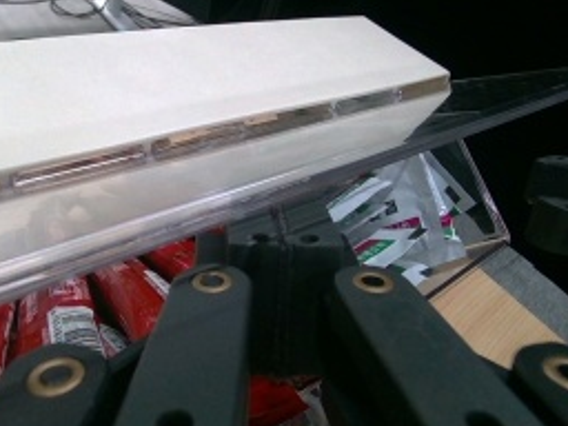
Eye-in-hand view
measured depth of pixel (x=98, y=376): 0.058 metres
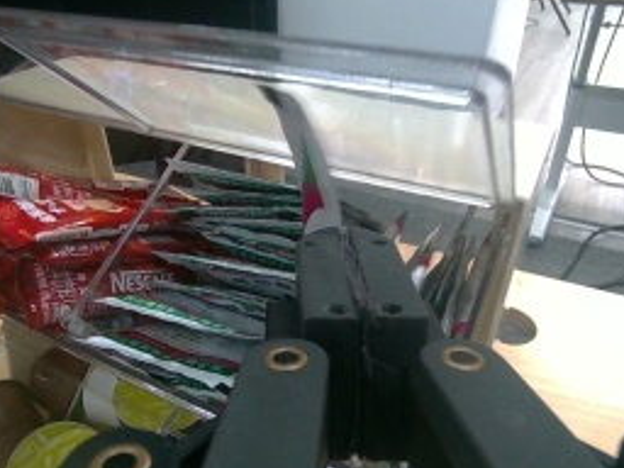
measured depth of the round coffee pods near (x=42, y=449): 0.264 metres
